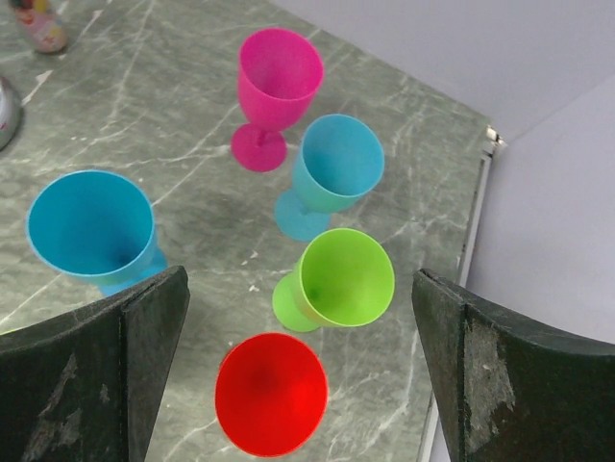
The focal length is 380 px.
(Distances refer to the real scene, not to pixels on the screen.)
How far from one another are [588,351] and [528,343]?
0.037 ft

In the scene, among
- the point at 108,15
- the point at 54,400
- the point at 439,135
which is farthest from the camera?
the point at 439,135

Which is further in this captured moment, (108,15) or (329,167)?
(108,15)

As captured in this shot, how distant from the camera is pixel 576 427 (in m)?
0.06

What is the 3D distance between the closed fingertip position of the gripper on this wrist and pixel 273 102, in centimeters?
24.6

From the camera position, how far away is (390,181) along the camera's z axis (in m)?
0.55

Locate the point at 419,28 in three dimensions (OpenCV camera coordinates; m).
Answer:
(0.153, -0.291, 0.546)

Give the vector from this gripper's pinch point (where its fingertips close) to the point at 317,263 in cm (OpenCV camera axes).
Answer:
(0.6, 1.8, 22.7)

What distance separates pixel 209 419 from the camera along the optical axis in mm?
401

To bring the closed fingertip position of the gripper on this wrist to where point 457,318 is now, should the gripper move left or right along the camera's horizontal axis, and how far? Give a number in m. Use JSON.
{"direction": "right", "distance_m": 0.043}

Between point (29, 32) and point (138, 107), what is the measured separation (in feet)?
0.45

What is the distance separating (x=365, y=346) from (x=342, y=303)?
4.31 inches

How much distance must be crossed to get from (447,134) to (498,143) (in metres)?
0.11

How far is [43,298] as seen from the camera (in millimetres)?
393

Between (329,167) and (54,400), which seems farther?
(329,167)

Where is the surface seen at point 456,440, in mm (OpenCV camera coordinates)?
(40, 60, 106)

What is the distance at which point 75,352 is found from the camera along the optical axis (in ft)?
0.25

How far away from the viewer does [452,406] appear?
0.11m

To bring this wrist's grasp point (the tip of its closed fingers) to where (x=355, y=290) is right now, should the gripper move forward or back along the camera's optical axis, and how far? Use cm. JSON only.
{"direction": "forward", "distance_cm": 22.8}

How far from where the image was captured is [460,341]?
103 millimetres

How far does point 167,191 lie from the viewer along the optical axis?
462 mm

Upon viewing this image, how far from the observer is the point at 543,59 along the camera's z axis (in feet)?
1.68

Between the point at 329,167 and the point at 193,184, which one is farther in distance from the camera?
the point at 193,184

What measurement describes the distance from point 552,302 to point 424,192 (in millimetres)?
224

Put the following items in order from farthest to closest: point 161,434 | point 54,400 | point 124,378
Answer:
point 161,434 → point 124,378 → point 54,400

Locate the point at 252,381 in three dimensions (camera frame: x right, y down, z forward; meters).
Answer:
(-0.059, 0.145, 0.357)

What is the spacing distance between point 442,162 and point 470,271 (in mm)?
176
